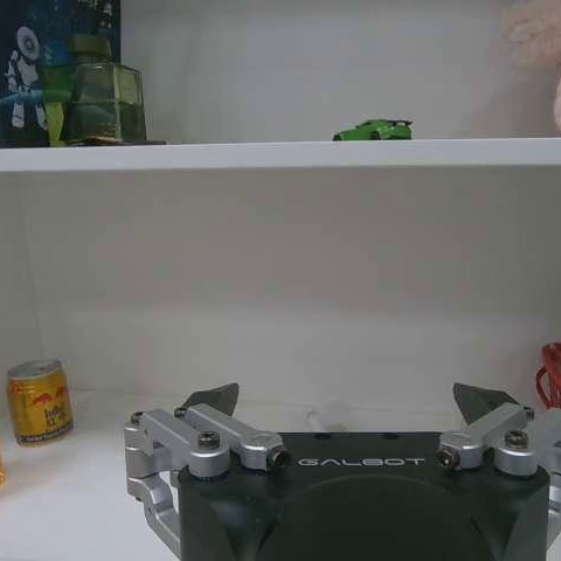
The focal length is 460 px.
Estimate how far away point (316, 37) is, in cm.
54.5
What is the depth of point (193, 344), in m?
0.665
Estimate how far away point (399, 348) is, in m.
0.622
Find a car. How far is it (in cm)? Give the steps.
Location: (372, 130)
Endpoints: (343, 130), (411, 130)
Size in pixels = 411 − 343 = 68 px
Physical size ≈ 6.6 cm
Distance = focal length × physical size ÷ size in pixels = 460 × 6.6 ÷ 68 = 44.6 cm
